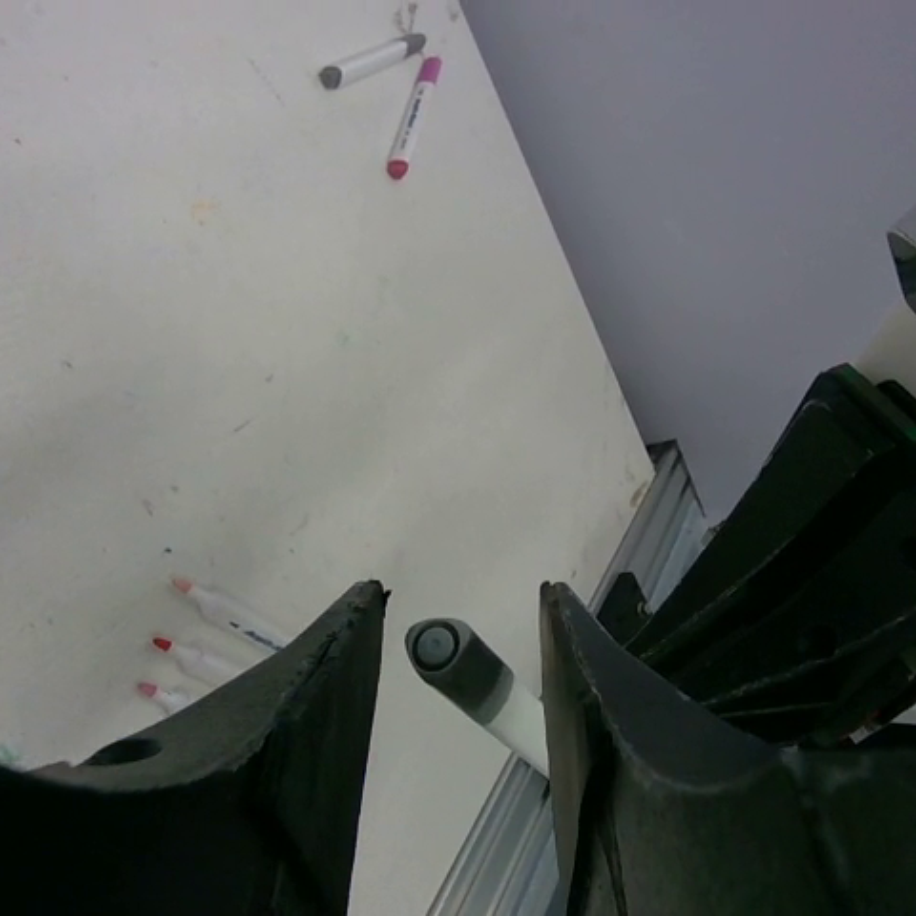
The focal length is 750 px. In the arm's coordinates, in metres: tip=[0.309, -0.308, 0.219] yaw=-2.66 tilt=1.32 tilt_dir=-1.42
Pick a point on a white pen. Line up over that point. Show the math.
White pen: pixel (222, 611)
Going straight down, the gripper lands at: (30, 639)
Error right in the picture ~ 0.076 m
Error up in the picture ~ 0.018 m
Picture right, in the arm's axes = (cos(yaw), sin(yaw)) = (cos(-2.66), sin(-2.66)) = (-0.886, -0.463)
Picture up, in the arm's axes = (-sin(yaw), cos(yaw)) = (0.463, -0.886)
Move = error right * picture right + error up * picture up = 0.076 * (-0.886, -0.463) + 0.018 * (0.463, -0.886) = (-0.059, -0.051) m
Target = tip + move = (0.309, -0.308) + (-0.059, -0.051) = (0.250, -0.359) m
Length of the move = sqrt((-0.059)**2 + (-0.051)**2) = 0.078 m
Lined up already (within 0.02 m)? 0.078 >= 0.02, so no
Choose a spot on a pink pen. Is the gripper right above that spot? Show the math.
Pink pen: pixel (409, 132)
Going straight down, the gripper lands at: (30, 639)
Error right in the picture ~ 0.169 m
Error up in the picture ~ 0.346 m
Picture right, in the arm's axes = (cos(yaw), sin(yaw)) = (cos(-2.66), sin(-2.66)) = (-0.886, -0.463)
Picture up, in the arm's axes = (-sin(yaw), cos(yaw)) = (0.463, -0.886)
Move = error right * picture right + error up * picture up = 0.169 * (-0.886, -0.463) + 0.346 * (0.463, -0.886) = (0.010, -0.385) m
Target = tip + move = (0.309, -0.308) + (0.010, -0.385) = (0.319, -0.693) m
Length of the move = sqrt(0.010**2 + (-0.385)**2) = 0.385 m
Lined up (within 0.02 m)? 0.385 >= 0.02, so no
